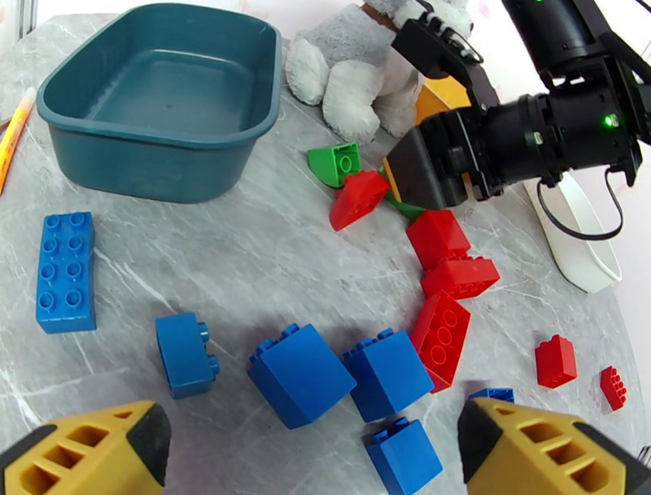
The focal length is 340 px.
Which way, left or right in the camera's view, would the green lego near (333, 164) move if kicked on the side turned away from the red lego near (554, 354)? Right
Would moving the red lego near (554, 354) a bit to the right, as the camera sees it, bring it sideways closer to the green lego near (333, 164)? No
If a level laser beam moves upward across the image from its bottom, which of the red lego near (554, 354) or the green lego near (333, 164) does it cross first? The red lego
